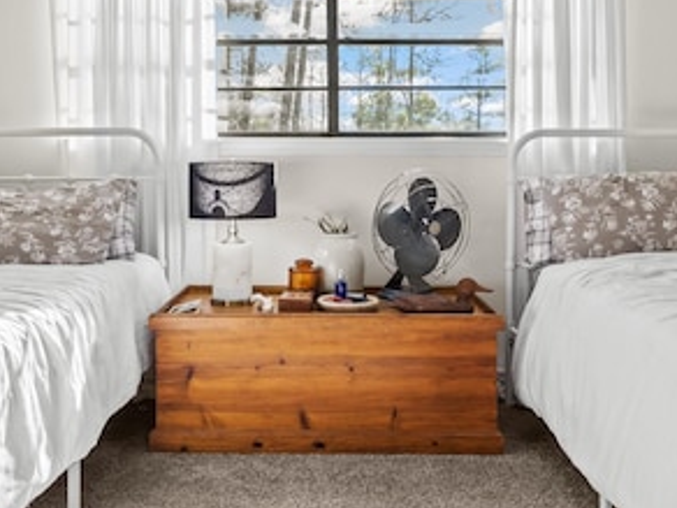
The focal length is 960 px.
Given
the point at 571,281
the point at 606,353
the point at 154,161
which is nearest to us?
the point at 606,353

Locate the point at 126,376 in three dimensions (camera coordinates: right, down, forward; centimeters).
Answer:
(-63, 36, 286)

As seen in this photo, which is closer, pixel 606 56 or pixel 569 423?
pixel 569 423

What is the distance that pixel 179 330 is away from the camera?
305cm

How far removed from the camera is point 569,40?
3.69 meters

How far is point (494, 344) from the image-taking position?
312 cm

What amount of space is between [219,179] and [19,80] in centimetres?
101

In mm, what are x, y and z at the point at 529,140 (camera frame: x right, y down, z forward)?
(709, -426, 3584)

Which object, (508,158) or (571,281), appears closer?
(571,281)

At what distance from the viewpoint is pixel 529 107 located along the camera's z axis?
12.1 ft

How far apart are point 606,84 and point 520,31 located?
0.39m

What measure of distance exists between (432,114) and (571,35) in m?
0.63

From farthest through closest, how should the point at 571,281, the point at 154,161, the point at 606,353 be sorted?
1. the point at 154,161
2. the point at 571,281
3. the point at 606,353

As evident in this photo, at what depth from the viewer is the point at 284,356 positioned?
10.1 ft

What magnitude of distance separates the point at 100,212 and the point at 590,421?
1.72m

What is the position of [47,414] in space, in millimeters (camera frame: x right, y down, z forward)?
(-665, 363, 2200)

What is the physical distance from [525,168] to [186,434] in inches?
64.5

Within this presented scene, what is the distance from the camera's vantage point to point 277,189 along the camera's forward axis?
146 inches

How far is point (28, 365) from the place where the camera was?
2.13 m

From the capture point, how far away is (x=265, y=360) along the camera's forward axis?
121 inches

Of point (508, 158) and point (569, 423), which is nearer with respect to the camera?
point (569, 423)

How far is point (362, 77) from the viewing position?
390 centimetres

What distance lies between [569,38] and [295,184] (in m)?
1.20
